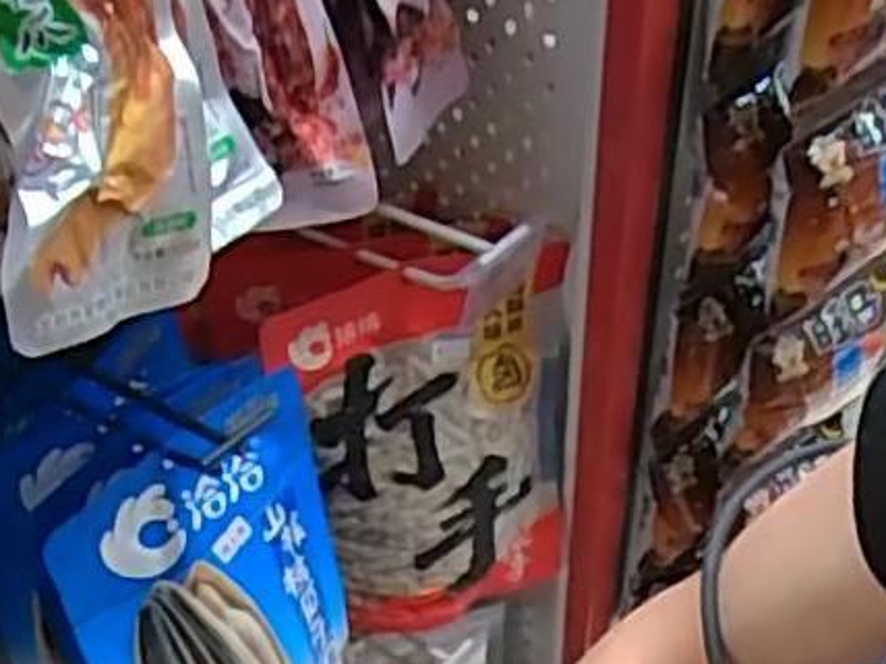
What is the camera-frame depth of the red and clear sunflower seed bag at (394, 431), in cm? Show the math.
Edge pixels: (432, 227), (432, 627)
True size across the view ≈ 23.5 cm
Size in pixels = 627 − 227 = 400 px
Focal length ≈ 1220 px
Distance from the camera = focal length × true size / size in pixels = 1220 × 23.5 / 400 = 71.7 cm
